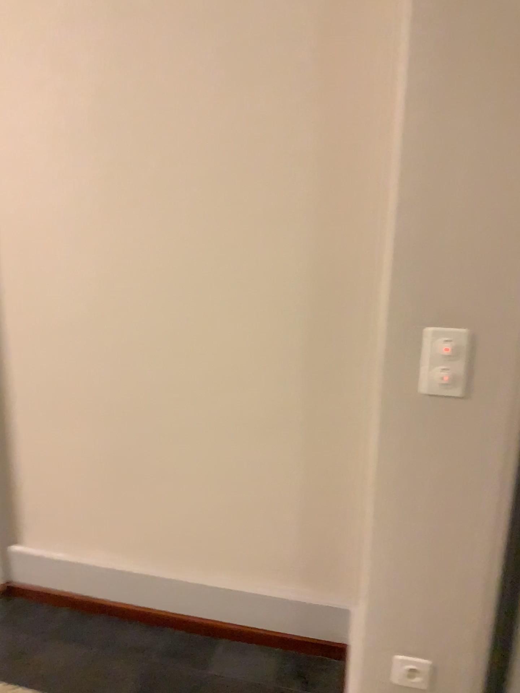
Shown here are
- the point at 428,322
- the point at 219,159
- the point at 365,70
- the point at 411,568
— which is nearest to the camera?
the point at 428,322

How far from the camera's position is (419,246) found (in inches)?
44.5

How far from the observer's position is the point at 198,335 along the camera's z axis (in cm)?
179

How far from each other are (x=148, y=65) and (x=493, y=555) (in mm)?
1538

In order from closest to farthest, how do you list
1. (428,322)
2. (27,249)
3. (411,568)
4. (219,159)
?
(428,322) < (411,568) < (219,159) < (27,249)

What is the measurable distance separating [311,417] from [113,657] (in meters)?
1.02

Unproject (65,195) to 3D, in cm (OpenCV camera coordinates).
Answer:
(-59, -44, 176)

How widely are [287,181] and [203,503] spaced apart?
3.53 ft

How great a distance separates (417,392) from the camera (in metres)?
1.21

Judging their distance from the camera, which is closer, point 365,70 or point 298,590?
point 365,70

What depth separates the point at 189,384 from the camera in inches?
72.3

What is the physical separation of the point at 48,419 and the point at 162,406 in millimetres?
423

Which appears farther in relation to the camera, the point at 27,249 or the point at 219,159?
the point at 27,249

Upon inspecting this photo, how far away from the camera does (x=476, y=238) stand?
1.10 meters

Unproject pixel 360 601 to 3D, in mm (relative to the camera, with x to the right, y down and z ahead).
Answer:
(233, 603, 1325)

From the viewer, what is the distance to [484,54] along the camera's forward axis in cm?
103

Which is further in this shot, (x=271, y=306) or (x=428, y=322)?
(x=271, y=306)

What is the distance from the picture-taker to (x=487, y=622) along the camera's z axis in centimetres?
130

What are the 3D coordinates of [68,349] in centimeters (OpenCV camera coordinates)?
(-63, 3, 189)

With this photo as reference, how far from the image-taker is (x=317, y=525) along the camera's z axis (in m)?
1.86

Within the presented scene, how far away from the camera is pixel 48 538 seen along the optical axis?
6.92ft

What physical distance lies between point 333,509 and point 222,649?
0.64 m

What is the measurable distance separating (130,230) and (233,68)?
550 millimetres
